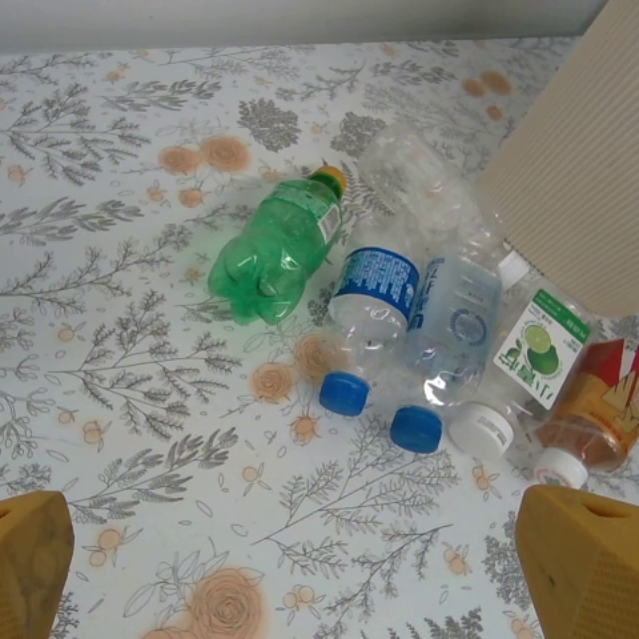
If the blue-capped bottle at (366, 318) is going to bump into the green plastic bottle at (264, 266) by moving sideways, it has to move which way in the picture, right or left?
left
Would the claim 'the green plastic bottle at (264, 266) sits to the left of the blue-capped bottle at (366, 318) from the camera's view' be accurate?
yes
